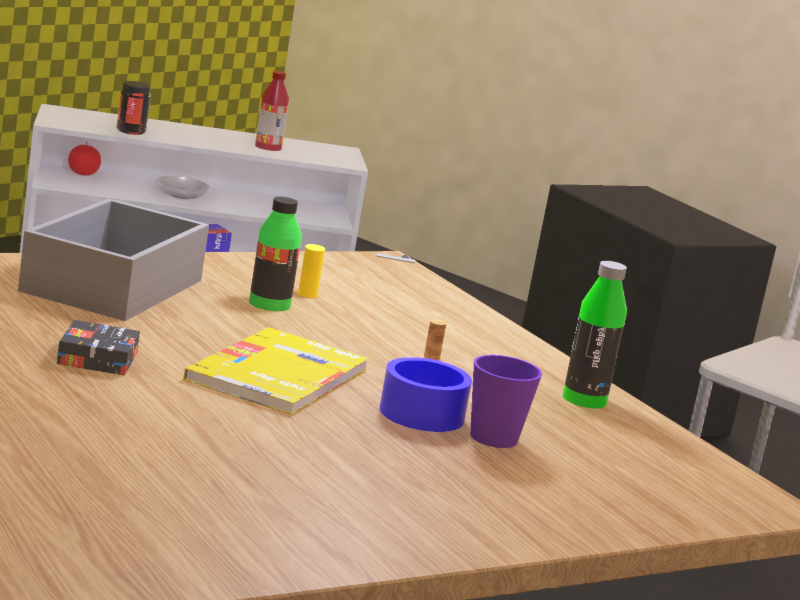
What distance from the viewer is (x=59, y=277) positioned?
200.9cm

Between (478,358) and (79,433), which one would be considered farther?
(478,358)

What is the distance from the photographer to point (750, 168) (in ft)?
16.721

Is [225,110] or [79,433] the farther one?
[225,110]

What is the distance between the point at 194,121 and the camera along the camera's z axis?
5.871 metres

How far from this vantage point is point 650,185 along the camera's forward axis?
5310 millimetres

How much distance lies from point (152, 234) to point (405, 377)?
1.521 ft

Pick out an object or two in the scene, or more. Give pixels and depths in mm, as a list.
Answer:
- bottle [276, 258]: 2100 mm

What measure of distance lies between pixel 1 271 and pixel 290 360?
40.8 centimetres

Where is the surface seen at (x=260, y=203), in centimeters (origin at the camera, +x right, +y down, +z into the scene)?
(-32.4, -22.4, 402.7)

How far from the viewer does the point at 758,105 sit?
5054mm

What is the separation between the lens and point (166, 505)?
1.550 meters

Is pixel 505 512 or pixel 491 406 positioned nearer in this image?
pixel 505 512

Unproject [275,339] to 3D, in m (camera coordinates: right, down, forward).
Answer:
(-0.142, 0.045, 1.982)

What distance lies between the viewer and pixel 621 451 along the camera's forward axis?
1868 millimetres

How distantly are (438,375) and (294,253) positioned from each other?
305 mm

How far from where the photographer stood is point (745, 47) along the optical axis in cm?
505.4

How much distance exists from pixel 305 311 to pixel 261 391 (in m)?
0.334
